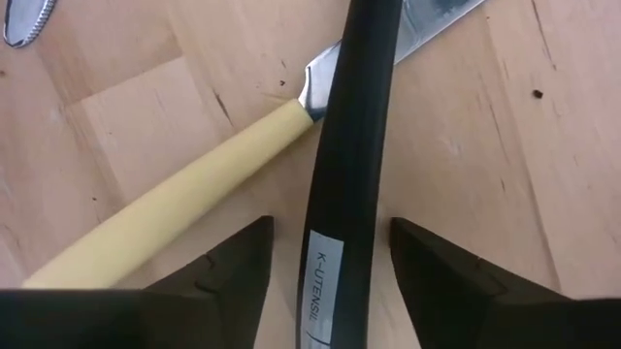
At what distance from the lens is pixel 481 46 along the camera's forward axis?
0.095 m

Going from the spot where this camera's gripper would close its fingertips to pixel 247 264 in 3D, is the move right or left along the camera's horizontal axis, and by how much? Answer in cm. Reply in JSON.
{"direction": "left", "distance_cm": 2.4}

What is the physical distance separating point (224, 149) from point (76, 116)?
0.181ft

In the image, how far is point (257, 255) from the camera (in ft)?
0.266

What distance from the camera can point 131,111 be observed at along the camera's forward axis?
104mm

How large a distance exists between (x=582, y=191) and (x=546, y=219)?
0.046 ft

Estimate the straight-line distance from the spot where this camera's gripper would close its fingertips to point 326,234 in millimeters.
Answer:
31

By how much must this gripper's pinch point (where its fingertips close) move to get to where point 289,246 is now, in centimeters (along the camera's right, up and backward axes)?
(-1.7, -0.6, -0.2)

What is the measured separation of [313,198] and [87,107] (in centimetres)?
8.4

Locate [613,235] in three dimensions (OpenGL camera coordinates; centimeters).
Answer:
(10.3, -2.0, -10.5)

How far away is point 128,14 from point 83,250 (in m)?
0.078

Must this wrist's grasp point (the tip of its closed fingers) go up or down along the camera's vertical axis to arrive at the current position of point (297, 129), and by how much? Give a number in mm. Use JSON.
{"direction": "up", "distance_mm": 33}

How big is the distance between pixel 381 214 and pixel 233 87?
6.5cm

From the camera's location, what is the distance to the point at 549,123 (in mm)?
99

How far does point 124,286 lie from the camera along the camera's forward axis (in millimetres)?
118

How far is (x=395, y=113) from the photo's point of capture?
0.100 meters

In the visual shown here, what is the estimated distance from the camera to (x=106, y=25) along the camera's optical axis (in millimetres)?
99

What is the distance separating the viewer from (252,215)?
109 millimetres

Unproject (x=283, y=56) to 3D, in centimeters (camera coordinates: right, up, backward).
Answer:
(-0.7, 3.8, -9.8)

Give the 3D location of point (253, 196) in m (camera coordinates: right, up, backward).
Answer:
(-0.018, -0.007, -0.108)

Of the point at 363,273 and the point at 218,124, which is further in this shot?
the point at 218,124

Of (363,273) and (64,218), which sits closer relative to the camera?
(363,273)

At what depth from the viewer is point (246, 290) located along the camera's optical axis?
7.4 centimetres

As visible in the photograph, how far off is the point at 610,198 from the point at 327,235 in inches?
3.87

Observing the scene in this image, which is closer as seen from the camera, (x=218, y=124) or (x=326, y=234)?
(x=326, y=234)
